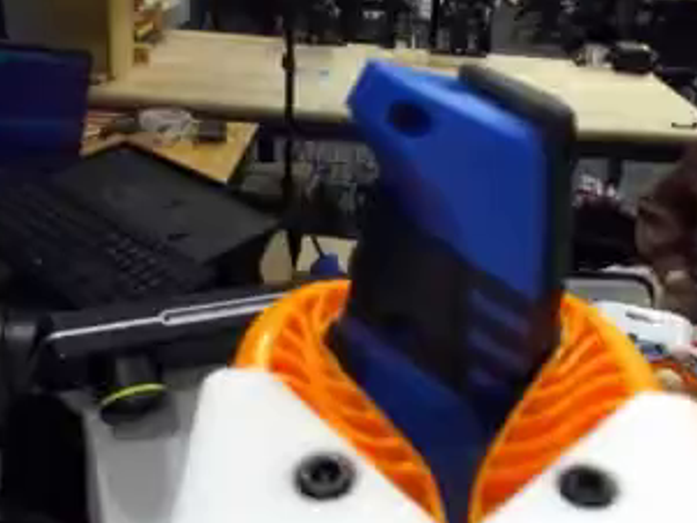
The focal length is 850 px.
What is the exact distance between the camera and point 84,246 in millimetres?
1115

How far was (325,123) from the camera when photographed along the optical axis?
1917mm

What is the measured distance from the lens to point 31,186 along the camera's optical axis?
1.29m

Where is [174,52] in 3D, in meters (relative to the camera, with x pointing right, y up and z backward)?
(-0.477, 0.584, -2.410)

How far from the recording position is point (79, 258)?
108.5 cm

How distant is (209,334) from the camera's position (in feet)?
0.90

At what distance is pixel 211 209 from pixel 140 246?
0.501 feet

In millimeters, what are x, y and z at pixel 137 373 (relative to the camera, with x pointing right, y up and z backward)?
(-60, -32, -253)

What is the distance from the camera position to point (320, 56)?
99.51 inches

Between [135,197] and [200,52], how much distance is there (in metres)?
1.27

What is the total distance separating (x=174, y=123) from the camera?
177.3 centimetres

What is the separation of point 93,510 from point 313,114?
5.573ft

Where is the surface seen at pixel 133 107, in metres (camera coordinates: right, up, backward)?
(-0.467, 0.339, -1.915)

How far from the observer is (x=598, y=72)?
2.56 metres

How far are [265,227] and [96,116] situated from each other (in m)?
0.79

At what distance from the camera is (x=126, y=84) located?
2022mm

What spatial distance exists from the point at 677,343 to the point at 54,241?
0.77m

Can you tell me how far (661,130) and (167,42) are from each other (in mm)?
1427
